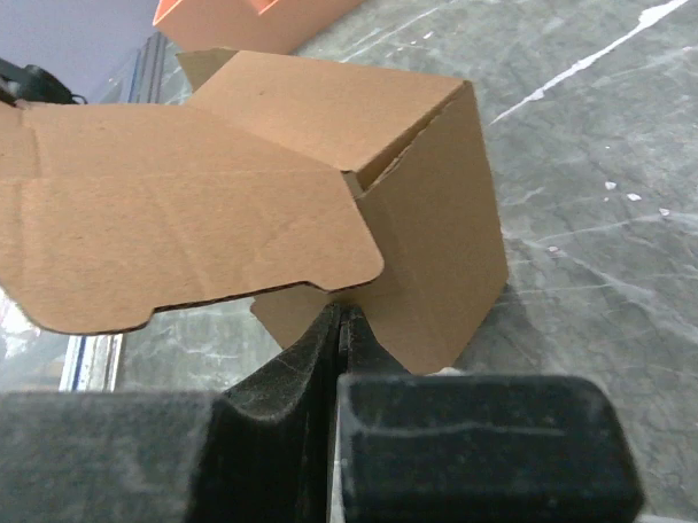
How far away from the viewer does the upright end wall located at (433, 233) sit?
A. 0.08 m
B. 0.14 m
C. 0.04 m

B.

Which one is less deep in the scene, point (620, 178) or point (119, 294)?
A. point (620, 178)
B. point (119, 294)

B.

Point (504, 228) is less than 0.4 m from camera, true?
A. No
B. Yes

B.

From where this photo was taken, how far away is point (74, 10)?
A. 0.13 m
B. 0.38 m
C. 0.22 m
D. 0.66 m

D.

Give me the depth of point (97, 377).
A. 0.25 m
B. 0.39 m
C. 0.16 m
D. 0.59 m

B.

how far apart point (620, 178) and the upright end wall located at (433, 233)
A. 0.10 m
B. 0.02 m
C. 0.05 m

A.

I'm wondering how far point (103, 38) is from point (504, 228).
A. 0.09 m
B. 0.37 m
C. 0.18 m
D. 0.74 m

D.

